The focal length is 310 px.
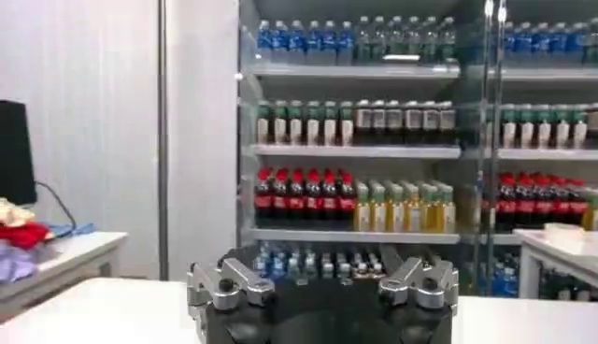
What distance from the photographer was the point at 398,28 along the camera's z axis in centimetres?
129.2

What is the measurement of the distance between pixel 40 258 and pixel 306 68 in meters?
1.106

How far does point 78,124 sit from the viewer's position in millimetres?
1982

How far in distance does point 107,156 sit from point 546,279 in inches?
95.02

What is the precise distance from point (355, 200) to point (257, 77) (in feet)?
2.323

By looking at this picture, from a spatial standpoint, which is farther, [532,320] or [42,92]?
[42,92]

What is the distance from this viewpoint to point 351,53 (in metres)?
1.331

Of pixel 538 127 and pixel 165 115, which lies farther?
pixel 165 115

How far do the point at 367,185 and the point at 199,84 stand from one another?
123.4 centimetres

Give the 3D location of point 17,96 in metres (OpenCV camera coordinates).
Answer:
(-1.832, -0.498, 2.005)

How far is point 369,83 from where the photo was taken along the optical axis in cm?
144.2

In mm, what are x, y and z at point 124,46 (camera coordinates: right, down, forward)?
(-1097, -804, 1944)

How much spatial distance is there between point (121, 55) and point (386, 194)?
1833 millimetres

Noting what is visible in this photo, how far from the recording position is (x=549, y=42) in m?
1.308

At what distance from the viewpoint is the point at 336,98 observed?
1.605 m

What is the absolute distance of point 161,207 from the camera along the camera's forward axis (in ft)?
6.395

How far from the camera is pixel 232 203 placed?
1.935m

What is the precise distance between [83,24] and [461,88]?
224.4 cm

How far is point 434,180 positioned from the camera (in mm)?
1459

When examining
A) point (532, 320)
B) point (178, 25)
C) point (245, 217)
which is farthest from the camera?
point (178, 25)

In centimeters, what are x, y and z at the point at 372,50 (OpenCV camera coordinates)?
(32.2, -52.3, 131.7)

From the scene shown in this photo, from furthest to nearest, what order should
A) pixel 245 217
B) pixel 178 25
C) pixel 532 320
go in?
pixel 178 25 → pixel 245 217 → pixel 532 320

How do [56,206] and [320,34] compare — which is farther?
[56,206]
